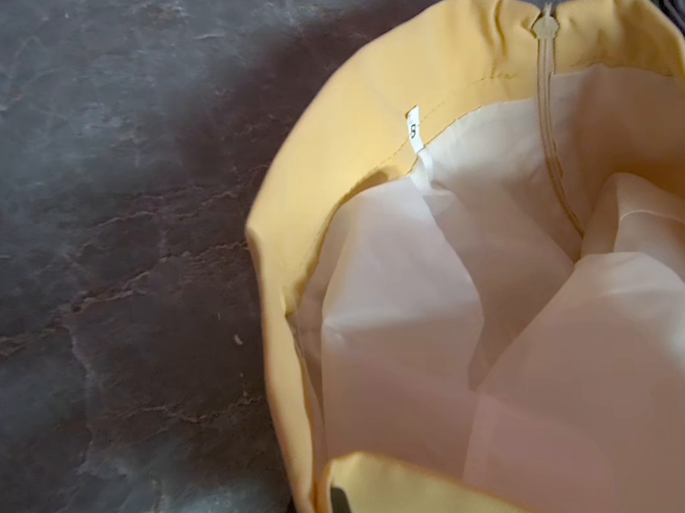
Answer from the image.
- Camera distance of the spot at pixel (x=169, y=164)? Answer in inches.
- 5.9 inches
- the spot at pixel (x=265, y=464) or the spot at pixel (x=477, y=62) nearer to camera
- the spot at pixel (x=265, y=464)
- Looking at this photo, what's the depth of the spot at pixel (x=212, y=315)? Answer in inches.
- 5.8 inches
